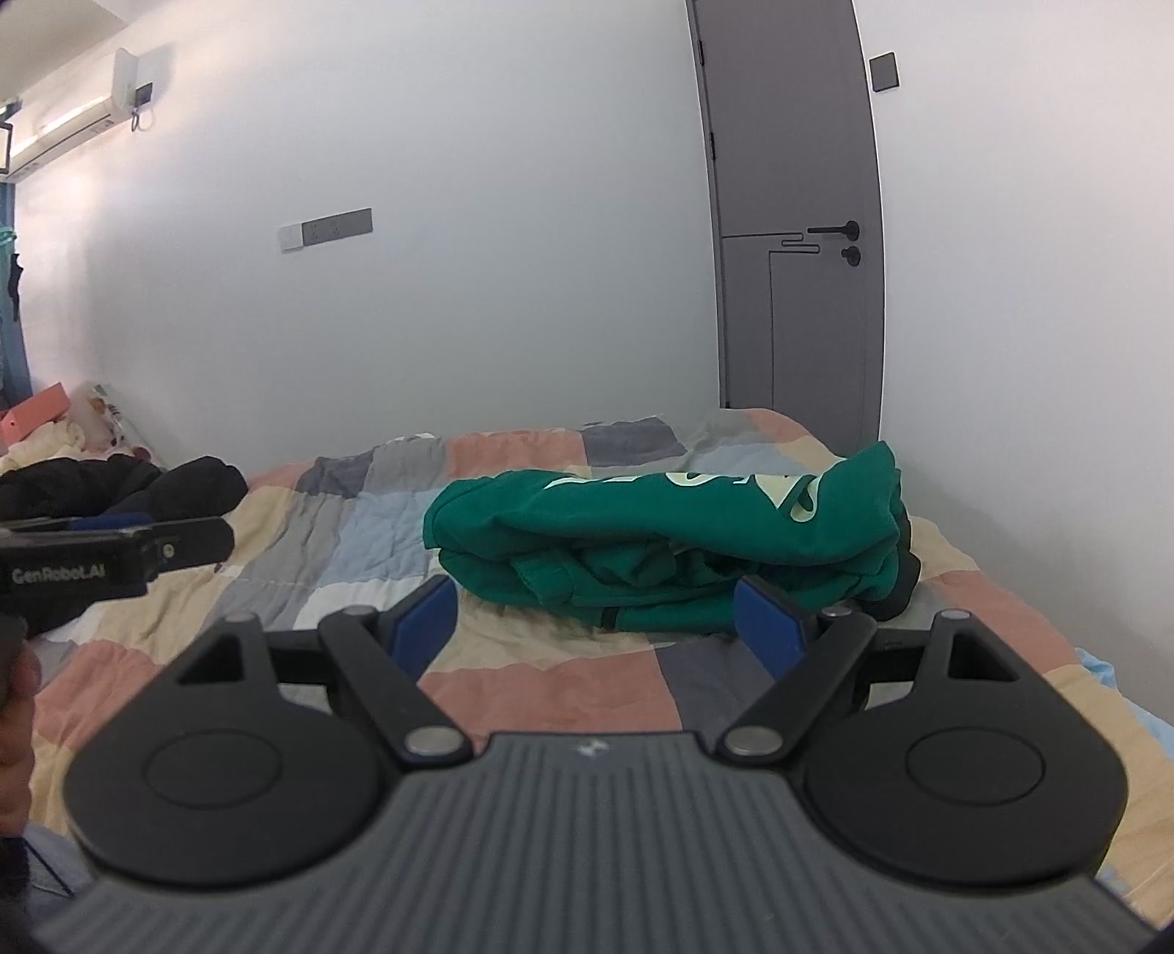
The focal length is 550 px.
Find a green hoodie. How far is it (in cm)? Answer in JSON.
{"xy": [650, 551], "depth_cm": 43.3}
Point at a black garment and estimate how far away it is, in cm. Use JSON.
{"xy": [181, 488], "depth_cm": 75.4}
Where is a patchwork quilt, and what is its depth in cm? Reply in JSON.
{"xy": [328, 534], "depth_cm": 71.0}
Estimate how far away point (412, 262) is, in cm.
170.7
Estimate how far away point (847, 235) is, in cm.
116.5
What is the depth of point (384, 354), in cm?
178.2
